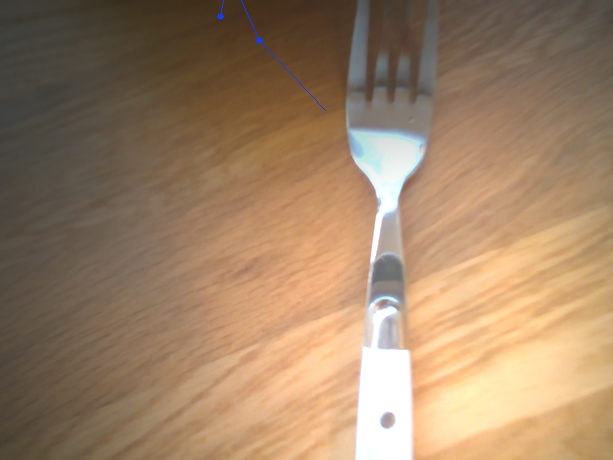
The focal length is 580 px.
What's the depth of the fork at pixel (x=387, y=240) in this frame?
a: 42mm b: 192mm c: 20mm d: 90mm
b

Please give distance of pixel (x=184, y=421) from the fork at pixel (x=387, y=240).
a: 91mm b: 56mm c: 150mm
a

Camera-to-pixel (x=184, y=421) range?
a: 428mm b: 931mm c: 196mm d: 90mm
c

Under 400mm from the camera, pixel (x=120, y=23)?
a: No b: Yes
b

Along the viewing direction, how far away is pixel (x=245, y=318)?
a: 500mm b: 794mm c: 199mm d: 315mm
c

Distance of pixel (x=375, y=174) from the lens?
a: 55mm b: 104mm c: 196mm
c

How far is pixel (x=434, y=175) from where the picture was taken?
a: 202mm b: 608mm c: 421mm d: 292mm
a

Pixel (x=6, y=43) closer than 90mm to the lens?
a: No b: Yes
a

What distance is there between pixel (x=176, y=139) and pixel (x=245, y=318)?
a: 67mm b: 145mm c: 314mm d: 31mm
a

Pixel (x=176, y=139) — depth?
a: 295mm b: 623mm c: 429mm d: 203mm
d

